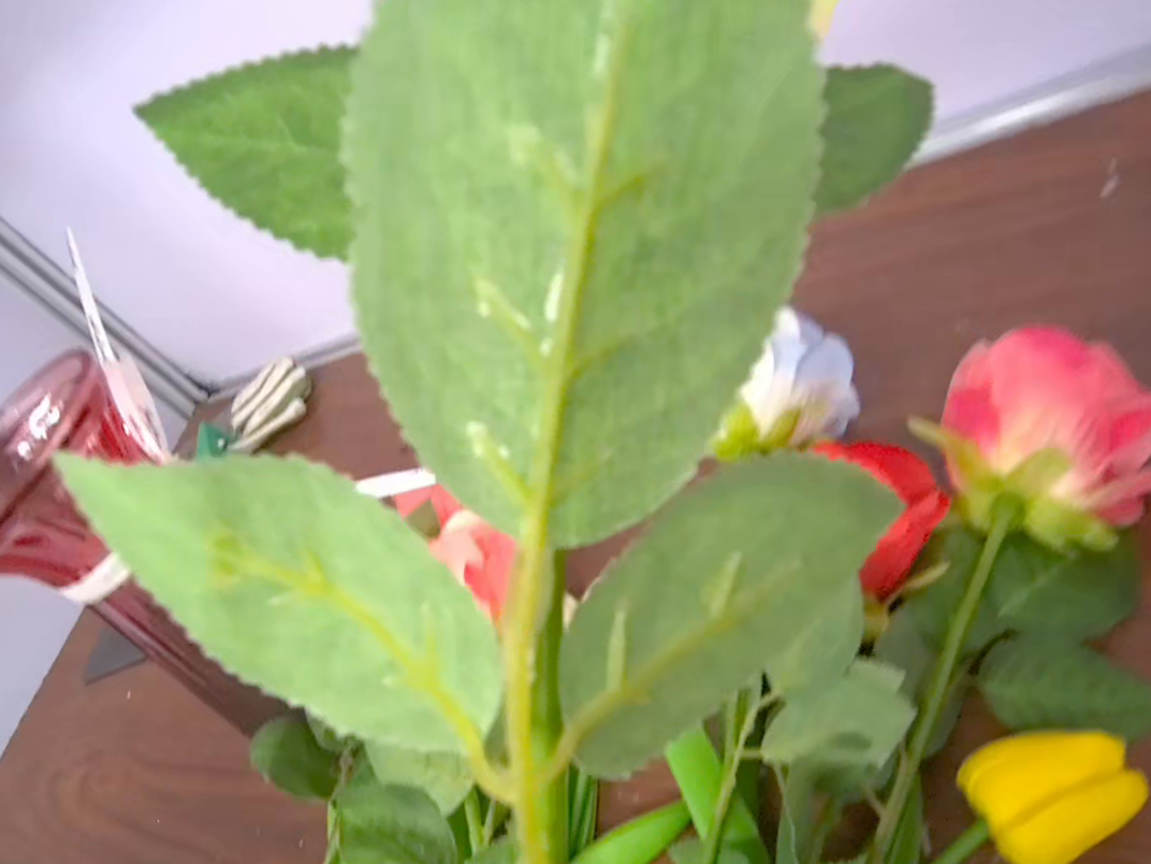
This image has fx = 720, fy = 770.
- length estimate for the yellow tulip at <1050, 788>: 45 mm
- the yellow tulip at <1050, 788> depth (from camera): 213 mm
